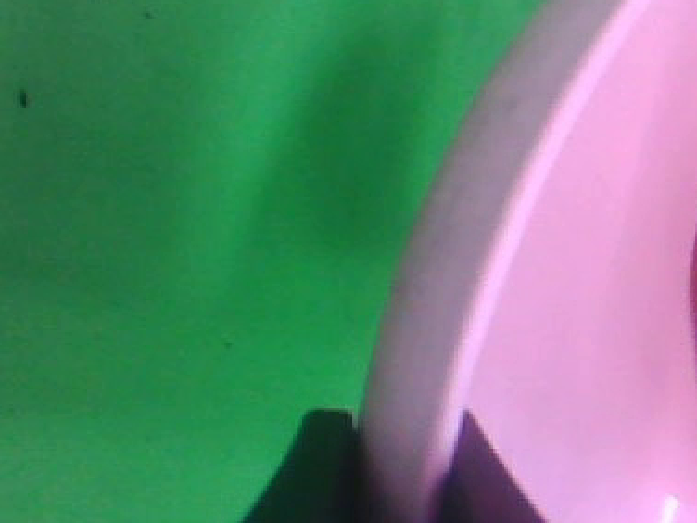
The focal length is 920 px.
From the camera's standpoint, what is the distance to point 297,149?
22.7 cm

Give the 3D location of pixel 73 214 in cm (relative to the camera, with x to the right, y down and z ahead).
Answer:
(-5.9, -1.0, 20.1)

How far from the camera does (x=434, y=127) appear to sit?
0.25 metres

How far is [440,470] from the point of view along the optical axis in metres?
0.10

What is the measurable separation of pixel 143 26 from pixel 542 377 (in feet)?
0.39

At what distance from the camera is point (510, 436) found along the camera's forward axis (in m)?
0.14

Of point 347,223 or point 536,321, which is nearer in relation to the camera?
point 536,321

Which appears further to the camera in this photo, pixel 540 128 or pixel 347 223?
pixel 347 223

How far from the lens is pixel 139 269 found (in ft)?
0.69

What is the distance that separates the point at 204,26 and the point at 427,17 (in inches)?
2.47

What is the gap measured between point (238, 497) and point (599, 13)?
16.1 cm

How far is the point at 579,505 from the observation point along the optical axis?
152mm

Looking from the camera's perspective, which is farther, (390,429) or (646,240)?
(646,240)

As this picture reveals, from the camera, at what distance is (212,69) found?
21.4 cm

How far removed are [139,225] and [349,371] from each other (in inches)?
2.65

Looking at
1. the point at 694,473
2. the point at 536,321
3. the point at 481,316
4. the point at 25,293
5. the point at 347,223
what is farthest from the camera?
the point at 347,223

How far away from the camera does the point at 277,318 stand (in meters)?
0.23

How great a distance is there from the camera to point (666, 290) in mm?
160

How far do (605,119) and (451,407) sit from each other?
0.208 ft

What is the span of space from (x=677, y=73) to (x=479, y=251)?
6.9cm

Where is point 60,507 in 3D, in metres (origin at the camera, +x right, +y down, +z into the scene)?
(-0.062, 0.053, 0.205)

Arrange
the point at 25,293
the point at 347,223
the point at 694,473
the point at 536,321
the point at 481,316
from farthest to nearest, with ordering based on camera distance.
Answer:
the point at 347,223, the point at 25,293, the point at 694,473, the point at 536,321, the point at 481,316

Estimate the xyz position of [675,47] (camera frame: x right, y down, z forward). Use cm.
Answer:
(5.3, -3.4, 14.7)
